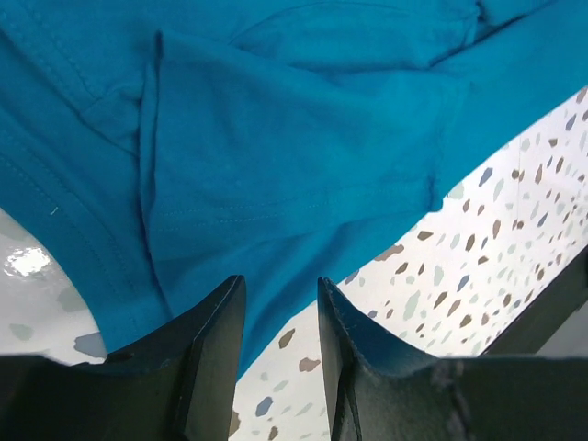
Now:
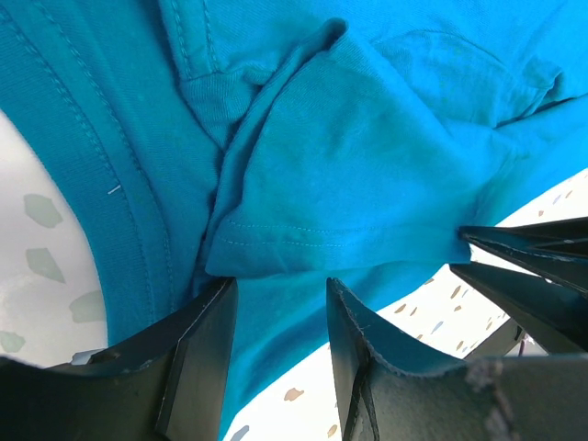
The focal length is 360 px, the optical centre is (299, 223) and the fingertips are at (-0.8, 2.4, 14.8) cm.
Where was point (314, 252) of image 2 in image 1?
[252, 225]
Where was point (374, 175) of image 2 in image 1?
[290, 146]
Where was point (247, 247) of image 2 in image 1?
[178, 231]
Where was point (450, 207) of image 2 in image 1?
[400, 157]
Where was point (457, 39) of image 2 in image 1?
[333, 4]
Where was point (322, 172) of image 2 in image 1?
[233, 156]
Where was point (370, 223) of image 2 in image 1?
[307, 190]
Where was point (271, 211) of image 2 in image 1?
[190, 198]
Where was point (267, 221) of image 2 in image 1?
[190, 207]
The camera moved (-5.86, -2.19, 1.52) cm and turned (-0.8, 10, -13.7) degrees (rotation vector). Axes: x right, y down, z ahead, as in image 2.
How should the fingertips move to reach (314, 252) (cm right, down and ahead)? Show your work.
In image 1: (252, 225)
Lens distortion: small
Without the rotation = (252, 225) rotated by (0.8, -10, 13.7) degrees = (188, 201)
Parallax in x = 188 − 314 = -126 px
Pixels from centre = 188 − 299 = -111 px
Depth = (focal length × move right − pixels from centre × move ahead) / parallax = (360 × (-5.86) − (-111) × 1.52) / (-126) = (-2109.6 − (-168.72)) / (-126) = -1940.88 / (-126) = 15.4 cm
Right of the camera = (x − centre x) × depth / focal length = (314 − 299) × 15.4 / 360 = 0.6 cm
Down from the camera = (y − centre y) × depth / focal length = (252 − 223) × 15.4 / 360 = 1.2 cm
From the fingertips = (right, down, depth) − fingertips = (0.6, 1.2, 15.4) − (-0.8, 2.4, 14.8) = (1.4, -1.2, 0.6) cm
Between the fingers? maybe
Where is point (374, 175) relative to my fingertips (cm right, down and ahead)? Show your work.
In image 1: (290, 146)
Lens distortion: small
Without the rotation = (290, 146) rotated by (0.8, -10, 13.7) degrees = (246, 132)
Parallax in x = 246 − 374 = -128 px
Pixels from centre = 246 − 299 = -53 px
Depth = (focal length × move right − pixels from centre × move ahead) / parallax = (360 × (-5.86) − (-53) × 1.52) / (-128) = (-2109.6 − (-80.56)) / (-128) = -2029.04 / (-128) = 15.9 cm
Right of the camera = (x − centre x) × depth / focal length = (374 − 299) × 15.9 / 360 = 3.3 cm
Down from the camera = (y − centre y) × depth / focal length = (175 − 223) × 15.9 / 360 = -2.1 cm
From the fingertips = (right, down, depth) − fingertips = (3.3, -2.1, 15.9) − (-0.8, 2.4, 14.8) = (4.1, -4.5, 1.1) cm
Between the fingers? no
